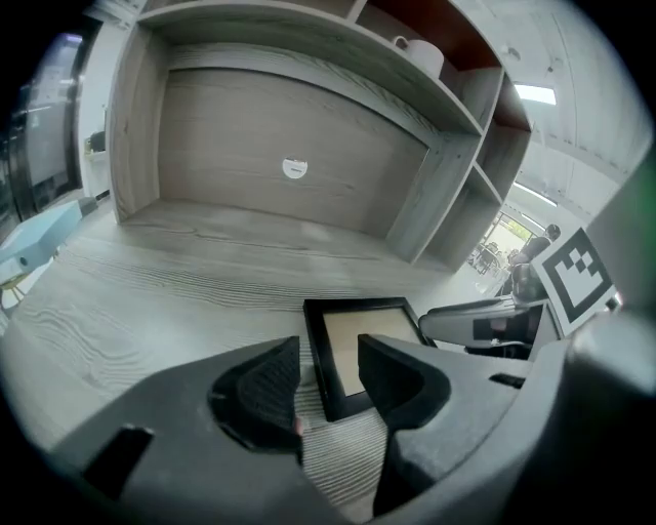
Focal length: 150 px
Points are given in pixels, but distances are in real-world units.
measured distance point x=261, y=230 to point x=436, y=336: 30 centimetres
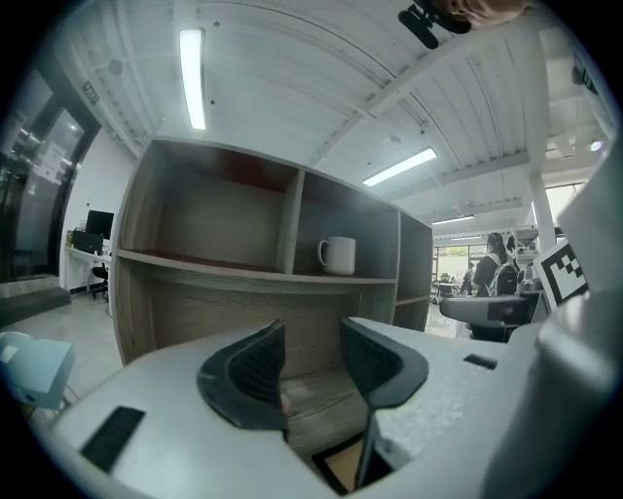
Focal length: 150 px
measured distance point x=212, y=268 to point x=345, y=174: 310 centimetres
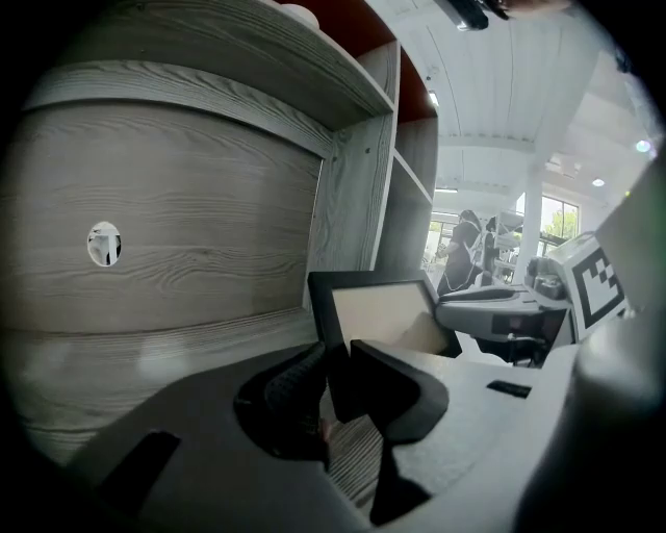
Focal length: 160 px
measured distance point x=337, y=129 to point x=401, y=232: 30 centimetres
